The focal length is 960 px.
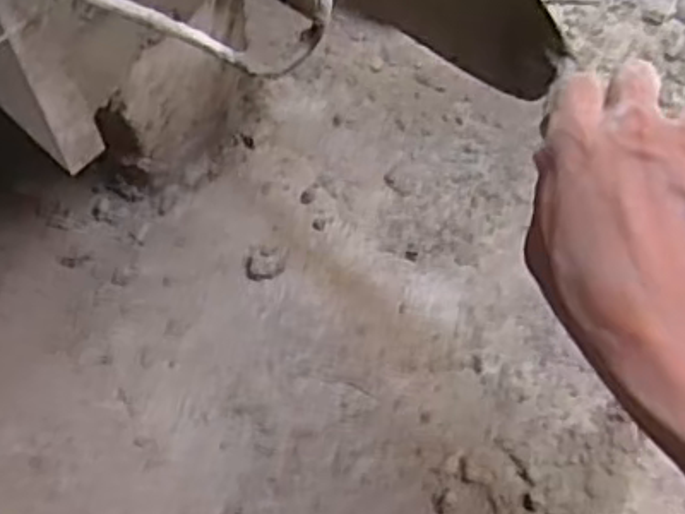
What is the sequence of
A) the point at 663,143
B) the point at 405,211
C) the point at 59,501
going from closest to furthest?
the point at 663,143 < the point at 59,501 < the point at 405,211

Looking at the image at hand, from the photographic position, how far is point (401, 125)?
66.4cm

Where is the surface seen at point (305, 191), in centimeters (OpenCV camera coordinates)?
(-2.5, -4.5, 64.2)

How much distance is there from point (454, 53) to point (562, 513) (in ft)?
0.87

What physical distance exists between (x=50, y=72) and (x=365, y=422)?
0.27 metres

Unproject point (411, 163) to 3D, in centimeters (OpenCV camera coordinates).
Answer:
(4.7, -6.4, 65.3)

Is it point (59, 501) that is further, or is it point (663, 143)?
point (59, 501)

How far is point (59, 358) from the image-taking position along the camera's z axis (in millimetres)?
590

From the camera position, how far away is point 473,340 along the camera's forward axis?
1.963 ft

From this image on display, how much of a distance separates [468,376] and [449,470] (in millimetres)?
59

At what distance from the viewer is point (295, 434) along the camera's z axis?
1.889 feet

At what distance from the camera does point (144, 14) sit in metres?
0.45

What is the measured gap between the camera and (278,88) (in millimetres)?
672

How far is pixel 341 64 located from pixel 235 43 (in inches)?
4.25

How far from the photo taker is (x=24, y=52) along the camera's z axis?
45.5cm

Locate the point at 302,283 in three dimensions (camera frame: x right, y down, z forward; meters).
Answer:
(-0.026, 0.017, 0.614)

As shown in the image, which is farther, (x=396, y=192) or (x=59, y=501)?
(x=396, y=192)

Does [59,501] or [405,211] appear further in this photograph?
[405,211]

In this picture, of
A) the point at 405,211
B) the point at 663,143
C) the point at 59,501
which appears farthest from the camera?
the point at 405,211

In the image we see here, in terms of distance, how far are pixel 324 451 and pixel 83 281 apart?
18.9 centimetres

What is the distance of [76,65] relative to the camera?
19.42 inches

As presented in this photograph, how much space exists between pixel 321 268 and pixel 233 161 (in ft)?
0.32

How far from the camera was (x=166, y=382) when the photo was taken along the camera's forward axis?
0.59 m
